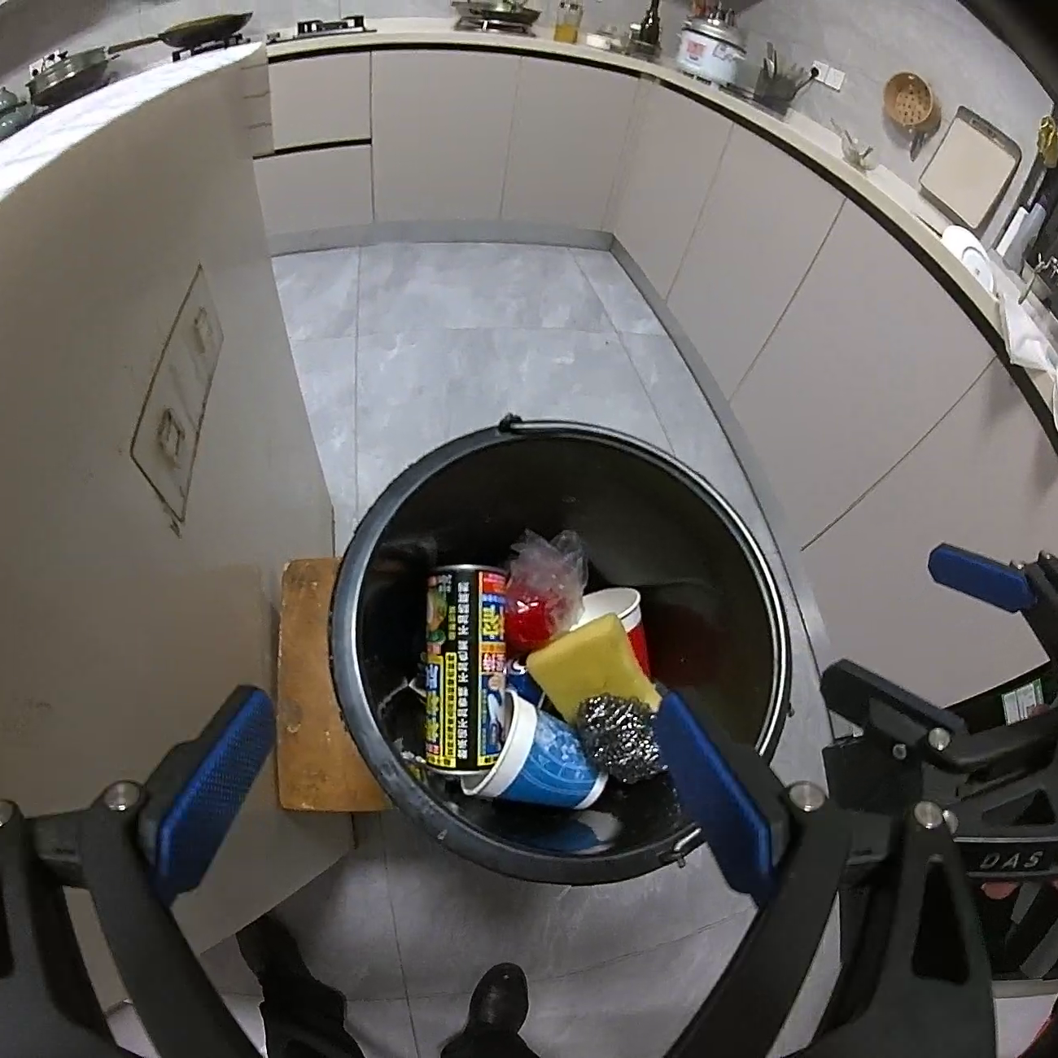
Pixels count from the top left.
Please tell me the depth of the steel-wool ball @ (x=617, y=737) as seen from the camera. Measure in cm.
28.6 cm
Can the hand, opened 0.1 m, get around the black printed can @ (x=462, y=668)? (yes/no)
yes
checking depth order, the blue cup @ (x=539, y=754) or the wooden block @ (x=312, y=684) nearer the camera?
the blue cup
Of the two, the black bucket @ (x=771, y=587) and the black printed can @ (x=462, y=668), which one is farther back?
the black printed can
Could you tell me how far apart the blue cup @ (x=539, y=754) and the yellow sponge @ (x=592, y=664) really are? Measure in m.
0.067 m
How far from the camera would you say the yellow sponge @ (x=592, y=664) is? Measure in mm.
310 mm
